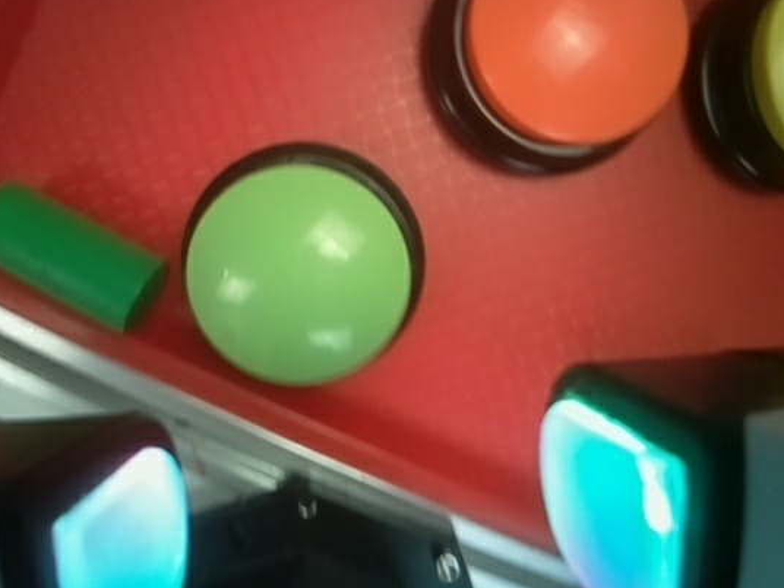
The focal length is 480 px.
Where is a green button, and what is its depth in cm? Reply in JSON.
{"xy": [299, 265], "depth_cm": 14.6}
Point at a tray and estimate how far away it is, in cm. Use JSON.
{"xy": [136, 49], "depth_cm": 16.7}
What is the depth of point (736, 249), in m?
0.19
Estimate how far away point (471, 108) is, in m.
0.16
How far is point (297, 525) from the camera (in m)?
0.18
